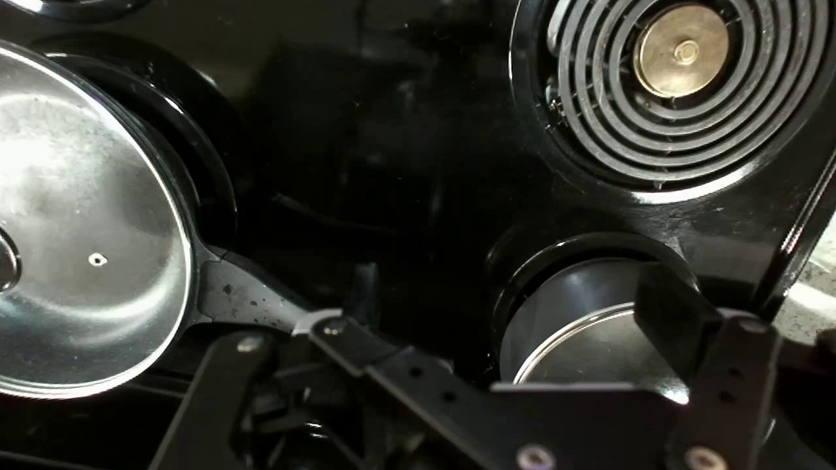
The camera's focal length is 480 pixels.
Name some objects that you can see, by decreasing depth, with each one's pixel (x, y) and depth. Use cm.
black cooking pot: [104, 260], 39.6 cm
electric coil burner: [657, 93], 35.4 cm
black cooking pot: [572, 321], 32.8 cm

